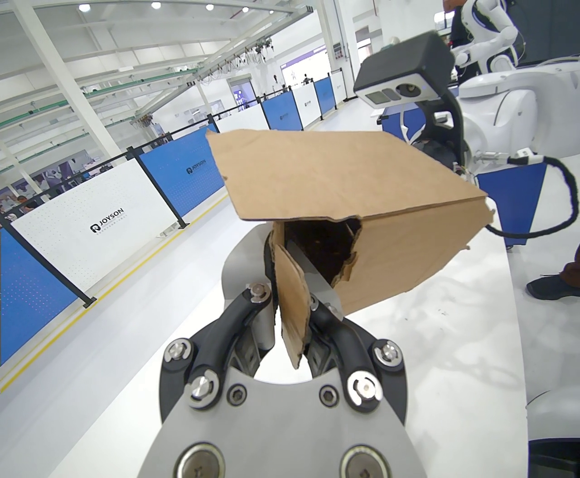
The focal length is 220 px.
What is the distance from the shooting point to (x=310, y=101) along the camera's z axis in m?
4.743

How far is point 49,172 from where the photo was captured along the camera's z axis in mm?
3374

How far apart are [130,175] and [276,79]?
5.384m

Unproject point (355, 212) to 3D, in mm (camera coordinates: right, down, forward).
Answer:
(27, -12, 81)

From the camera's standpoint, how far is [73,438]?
1017mm

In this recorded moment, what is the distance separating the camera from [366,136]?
128mm

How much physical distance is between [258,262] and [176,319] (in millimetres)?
1707

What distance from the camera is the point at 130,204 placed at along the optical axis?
2416mm

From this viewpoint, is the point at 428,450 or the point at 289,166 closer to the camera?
the point at 289,166

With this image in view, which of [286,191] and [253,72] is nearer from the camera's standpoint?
[286,191]

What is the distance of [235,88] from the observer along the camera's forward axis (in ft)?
18.834

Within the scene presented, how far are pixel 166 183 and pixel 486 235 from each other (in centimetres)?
310.3

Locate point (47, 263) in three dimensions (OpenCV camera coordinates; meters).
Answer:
(-2.167, 0.182, 1.859)

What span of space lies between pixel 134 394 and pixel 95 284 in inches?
100.58

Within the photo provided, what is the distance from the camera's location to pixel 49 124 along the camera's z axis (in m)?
3.529

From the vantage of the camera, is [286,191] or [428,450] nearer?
[286,191]

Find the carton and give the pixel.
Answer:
[353, 190]

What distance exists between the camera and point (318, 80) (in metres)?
4.765
